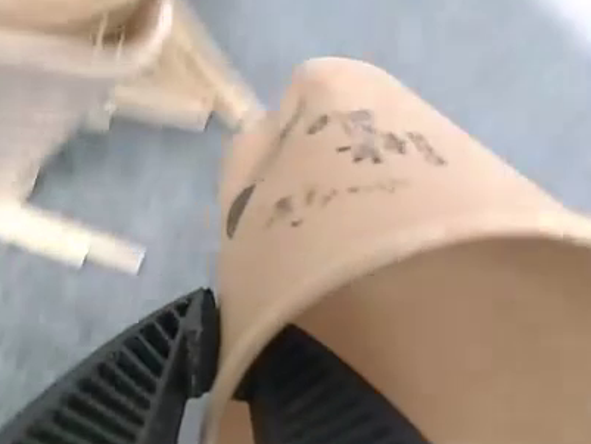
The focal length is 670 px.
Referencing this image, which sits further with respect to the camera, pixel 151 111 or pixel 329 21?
pixel 329 21

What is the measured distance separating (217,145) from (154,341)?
9.88 inches

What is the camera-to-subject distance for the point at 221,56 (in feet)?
1.244

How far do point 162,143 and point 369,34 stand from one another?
0.181m

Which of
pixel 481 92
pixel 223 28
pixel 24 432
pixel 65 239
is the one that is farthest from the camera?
pixel 481 92

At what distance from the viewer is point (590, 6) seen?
536 mm

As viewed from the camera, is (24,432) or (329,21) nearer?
(24,432)

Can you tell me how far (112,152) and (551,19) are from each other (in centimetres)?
38.9

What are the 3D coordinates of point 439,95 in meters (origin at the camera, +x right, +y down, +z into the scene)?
(0.101, -0.089, 0.476)

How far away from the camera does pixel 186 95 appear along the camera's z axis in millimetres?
359

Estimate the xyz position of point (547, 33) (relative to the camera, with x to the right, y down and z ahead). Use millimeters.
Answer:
(201, -152, 551)

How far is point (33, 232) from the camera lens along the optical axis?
297 millimetres

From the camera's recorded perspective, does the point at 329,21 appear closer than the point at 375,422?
No

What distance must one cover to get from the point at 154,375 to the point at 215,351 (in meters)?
0.019

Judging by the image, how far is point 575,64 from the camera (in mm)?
567

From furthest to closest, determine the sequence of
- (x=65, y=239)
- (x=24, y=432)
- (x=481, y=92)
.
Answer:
(x=481, y=92) → (x=65, y=239) → (x=24, y=432)

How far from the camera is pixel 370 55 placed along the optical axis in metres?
0.447

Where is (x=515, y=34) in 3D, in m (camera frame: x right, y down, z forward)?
(0.173, -0.148, 0.540)

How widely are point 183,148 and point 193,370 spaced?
24.4cm

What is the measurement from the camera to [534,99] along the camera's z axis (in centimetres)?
53.3

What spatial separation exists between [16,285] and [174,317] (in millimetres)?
190

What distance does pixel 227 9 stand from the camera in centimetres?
39.0

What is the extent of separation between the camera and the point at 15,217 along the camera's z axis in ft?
0.962
